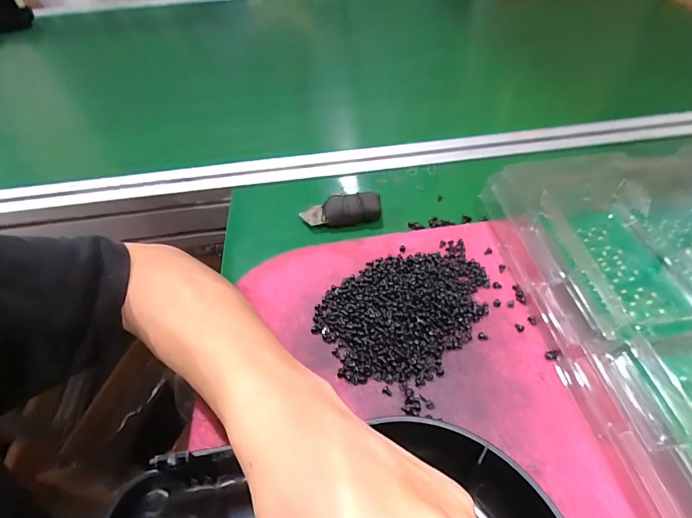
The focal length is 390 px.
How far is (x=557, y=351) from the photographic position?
258 millimetres

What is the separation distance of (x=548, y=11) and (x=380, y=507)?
977 mm

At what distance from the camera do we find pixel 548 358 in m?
0.259

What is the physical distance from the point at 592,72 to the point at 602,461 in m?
1.057

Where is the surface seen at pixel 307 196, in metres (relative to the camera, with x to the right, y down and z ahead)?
(-0.037, -0.060, 0.378)

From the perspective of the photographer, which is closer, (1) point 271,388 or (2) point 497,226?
(1) point 271,388

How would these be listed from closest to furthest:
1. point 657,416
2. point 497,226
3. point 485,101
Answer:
point 657,416 < point 497,226 < point 485,101

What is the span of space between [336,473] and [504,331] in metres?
0.178

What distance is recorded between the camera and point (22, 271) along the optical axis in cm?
24.0

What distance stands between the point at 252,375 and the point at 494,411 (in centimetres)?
14.7

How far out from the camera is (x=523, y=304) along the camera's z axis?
28.6cm

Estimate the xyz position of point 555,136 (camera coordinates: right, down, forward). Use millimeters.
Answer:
(234, -137, 438)

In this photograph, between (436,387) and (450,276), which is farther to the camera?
(450,276)

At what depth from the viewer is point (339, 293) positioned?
0.295m

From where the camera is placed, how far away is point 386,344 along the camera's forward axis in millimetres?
261

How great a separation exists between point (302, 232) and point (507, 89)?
1.006 meters

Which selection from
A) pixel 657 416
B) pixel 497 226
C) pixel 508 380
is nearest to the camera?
pixel 657 416

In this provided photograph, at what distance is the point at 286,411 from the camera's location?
0.549 feet

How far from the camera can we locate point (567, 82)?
1008mm

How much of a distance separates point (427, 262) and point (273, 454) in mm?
191

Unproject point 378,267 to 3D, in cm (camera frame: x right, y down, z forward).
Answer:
(2.6, 0.7, 30.8)

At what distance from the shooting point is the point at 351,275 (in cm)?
30.7

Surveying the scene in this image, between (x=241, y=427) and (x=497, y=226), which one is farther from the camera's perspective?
(x=497, y=226)
